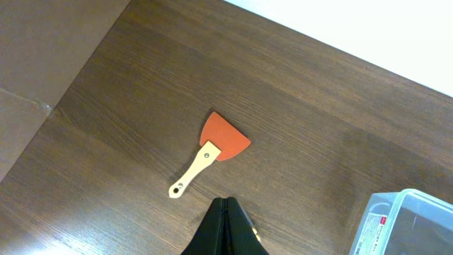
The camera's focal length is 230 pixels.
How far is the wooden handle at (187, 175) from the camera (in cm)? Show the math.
True size: about 12.8 cm
Opposite edges: (169, 195), (215, 146)
Size in the image = sqrt((215 - 169)^2 + (195 - 146)^2) = 67 px
Depth = focal length * true size / size in the image = 230 * 12.8 / 67 = 43.9 cm
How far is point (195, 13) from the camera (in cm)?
55.1
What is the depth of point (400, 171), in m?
0.444
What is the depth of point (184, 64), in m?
0.519
